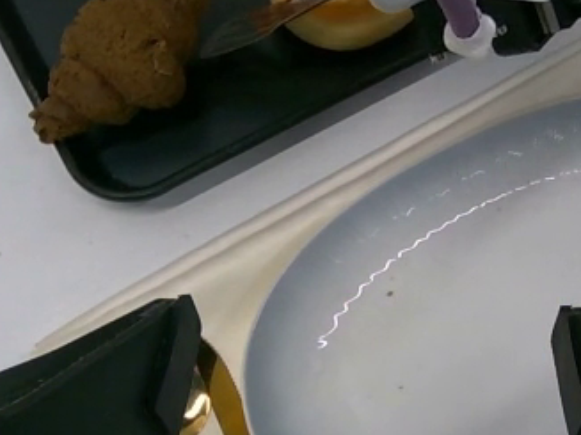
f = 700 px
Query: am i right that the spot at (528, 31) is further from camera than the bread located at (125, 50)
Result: No.
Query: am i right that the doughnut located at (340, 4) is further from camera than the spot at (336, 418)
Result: Yes.
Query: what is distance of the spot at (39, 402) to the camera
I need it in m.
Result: 0.097
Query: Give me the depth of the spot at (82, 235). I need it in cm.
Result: 40.3
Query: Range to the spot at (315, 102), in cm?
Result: 40.2
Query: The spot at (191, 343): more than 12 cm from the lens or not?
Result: Yes.
